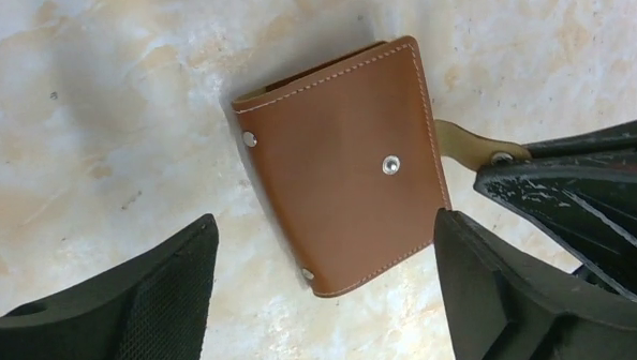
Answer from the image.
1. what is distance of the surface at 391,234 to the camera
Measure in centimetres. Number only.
22.1
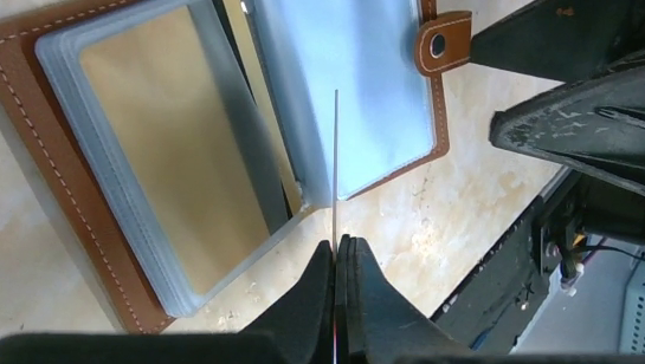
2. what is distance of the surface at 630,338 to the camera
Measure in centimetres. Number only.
78.1
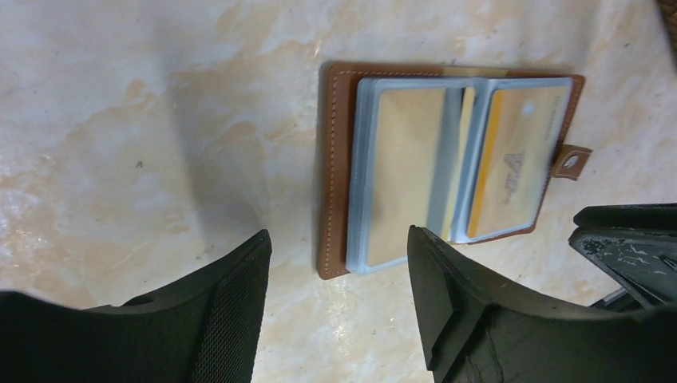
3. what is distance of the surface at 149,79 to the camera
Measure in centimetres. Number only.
11.4
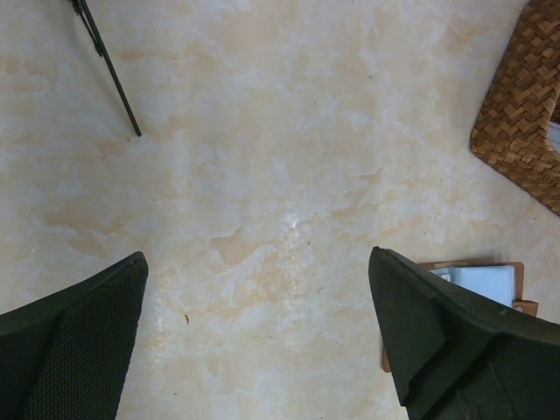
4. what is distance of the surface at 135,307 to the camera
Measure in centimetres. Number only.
12.3
